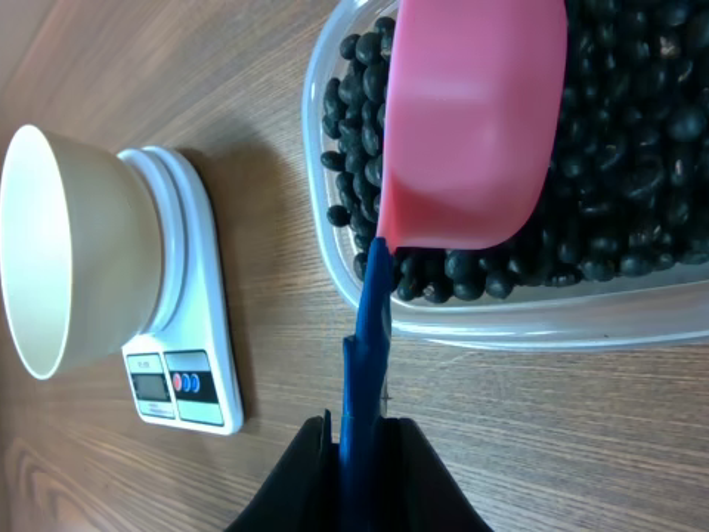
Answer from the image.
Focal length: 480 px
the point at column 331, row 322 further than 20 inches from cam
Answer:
no
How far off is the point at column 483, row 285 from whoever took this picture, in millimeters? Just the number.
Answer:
143
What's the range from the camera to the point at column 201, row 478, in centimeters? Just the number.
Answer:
39.0
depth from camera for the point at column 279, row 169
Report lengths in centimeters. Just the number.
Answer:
30.0
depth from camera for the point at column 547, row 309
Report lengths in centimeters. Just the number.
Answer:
12.2
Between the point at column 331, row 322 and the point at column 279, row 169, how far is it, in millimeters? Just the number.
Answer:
102
